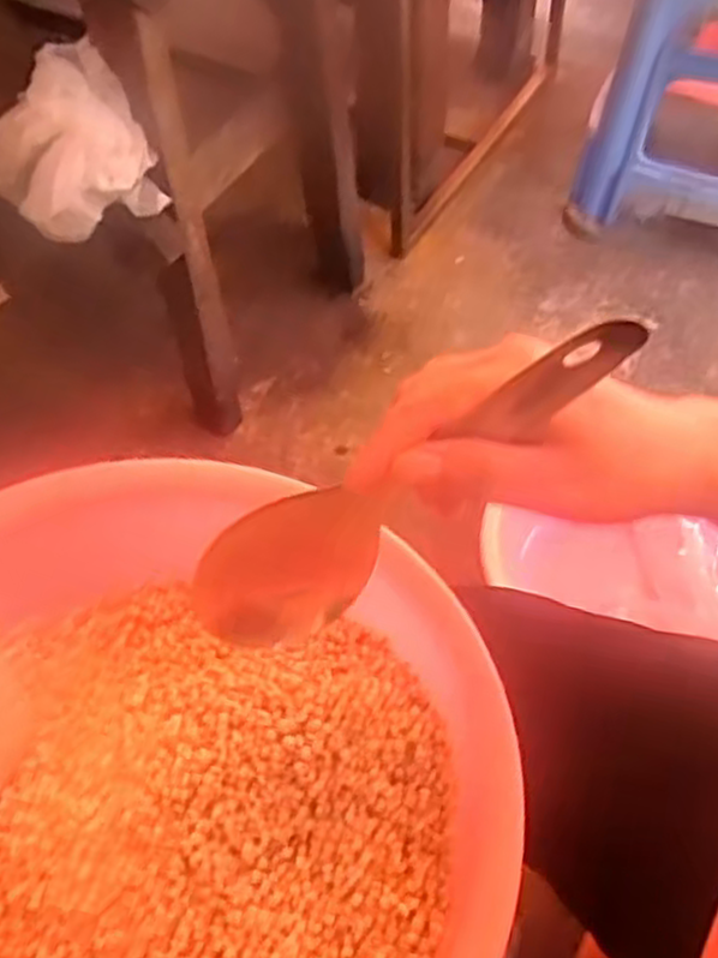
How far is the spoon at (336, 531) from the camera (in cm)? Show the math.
Edge pixels: (193, 588), (649, 337)
Actual size parallel to the image plane ≈ 18.6 cm
Size in the image = √((649 - 193)² + (588 - 337)²) = 521 px
Focal length ≈ 920 px
Depth = focal length · actual size / size in the image = 920 · 18.6 / 521 = 32.8 cm
